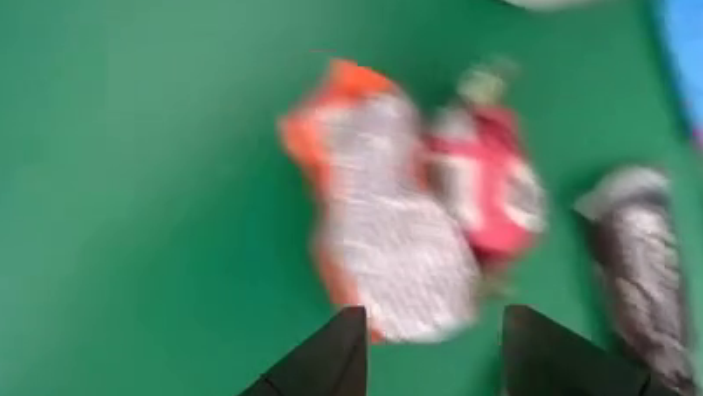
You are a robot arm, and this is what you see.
Q1. Along the viewing direction, how far away is the point at (x=419, y=13)? (Unit: inches) Roughly is fine.
A1. 6 inches

Q2. Please give distance of the point at (x=328, y=335) from the point at (x=419, y=13). (Unit: inches) Roughly is fine.
A2. 4 inches

Q3. Estimate the true distance between the point at (x=552, y=203) and the point at (x=40, y=53). (Unit: inches) Roughly is fine.
A3. 6 inches

Q4. Could you check if the point at (x=552, y=203) is closer to the camera than 9 inches?
A4. yep

Q5. Where along the depth axis is the point at (x=60, y=192), counting from the camera? (Unit: inches) Roughly is fine.
A5. 6 inches

Q6. Tell me the distance from the camera to the point at (x=40, y=53). (Unit: inches) Roughly is fine.
A6. 6 inches

